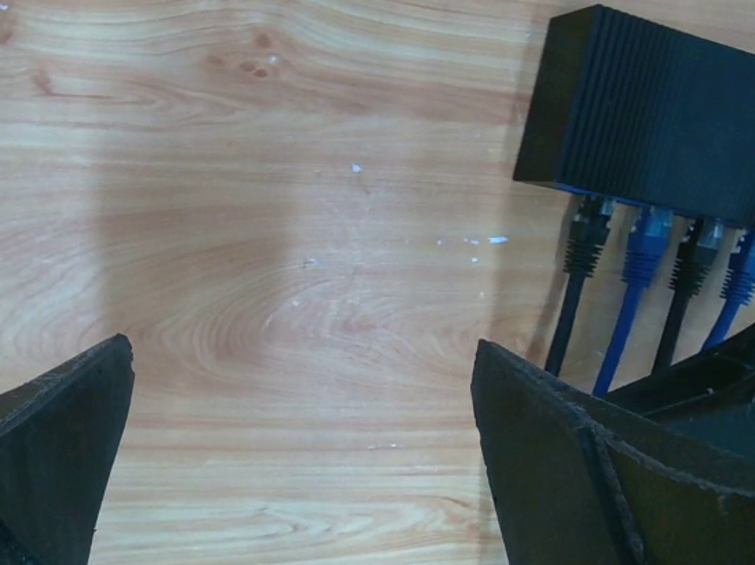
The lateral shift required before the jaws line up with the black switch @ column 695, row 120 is 15.4cm to the right.
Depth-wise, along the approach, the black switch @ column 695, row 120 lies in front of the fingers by 11.5cm.
